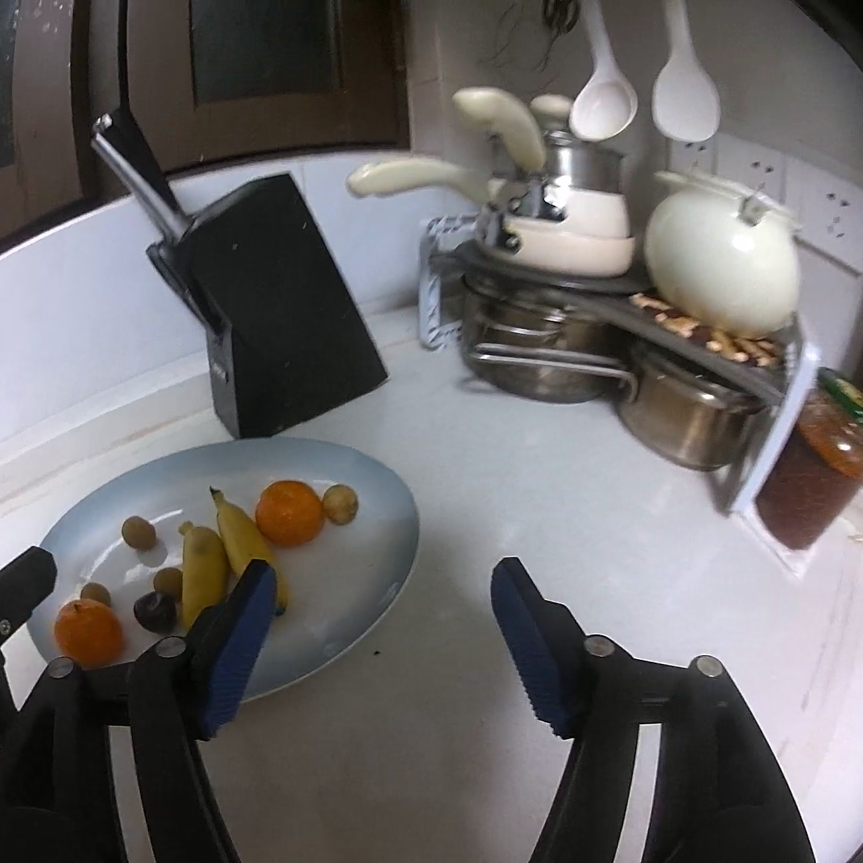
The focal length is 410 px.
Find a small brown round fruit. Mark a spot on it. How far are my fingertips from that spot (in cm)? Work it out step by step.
Where the fingertips would meet: at (386, 569), depth ~ 12.9 cm
Small brown round fruit: at (338, 502), depth ~ 27.6 cm
Ahead = object depth - fingertip depth = 27.6 - 12.9 = 14.7 cm
Right of the fingertips ~ -3.1 cm
Down from the fingertips ~ -0.5 cm
Distance = sqrt(ahead**2 + right**2 + down**2) = sqrt(14.7**2 + (-3.1)**2 + (-0.5)**2) = 15.0 cm
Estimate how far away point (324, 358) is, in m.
0.370
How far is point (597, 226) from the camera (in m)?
0.293
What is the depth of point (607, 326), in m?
0.337
